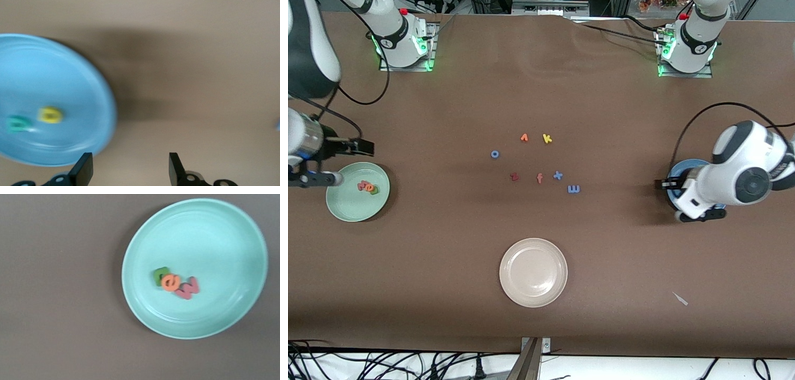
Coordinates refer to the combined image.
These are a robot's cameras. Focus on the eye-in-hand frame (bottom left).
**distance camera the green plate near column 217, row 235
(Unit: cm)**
Around 39.5 centimeters

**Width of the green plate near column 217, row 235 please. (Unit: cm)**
Around 20.0 centimeters

